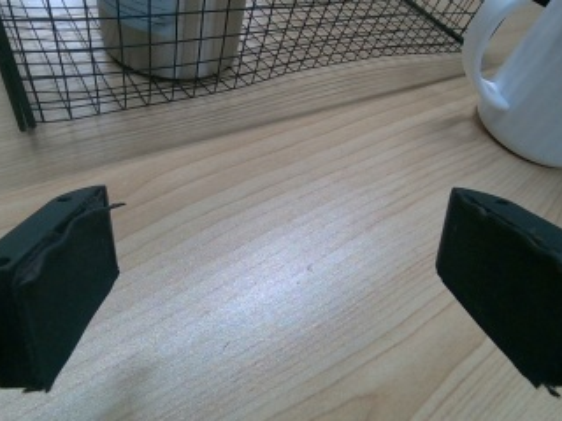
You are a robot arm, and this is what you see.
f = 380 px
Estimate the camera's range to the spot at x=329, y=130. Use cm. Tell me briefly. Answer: Relative to the camera, the spot at x=329, y=130 sits at a depth of 23.3 cm.
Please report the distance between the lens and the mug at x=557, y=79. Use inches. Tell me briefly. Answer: The mug at x=557, y=79 has a depth from the camera of 8.9 in.
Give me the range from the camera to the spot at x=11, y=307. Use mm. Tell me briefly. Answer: Along the camera's viewing axis, the spot at x=11, y=307 is 60 mm out.
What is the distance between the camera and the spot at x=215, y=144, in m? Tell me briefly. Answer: The distance between the lens and the spot at x=215, y=144 is 0.202 m.
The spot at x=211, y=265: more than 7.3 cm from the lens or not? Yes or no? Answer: Yes.
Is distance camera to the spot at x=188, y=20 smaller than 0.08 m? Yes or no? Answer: No.
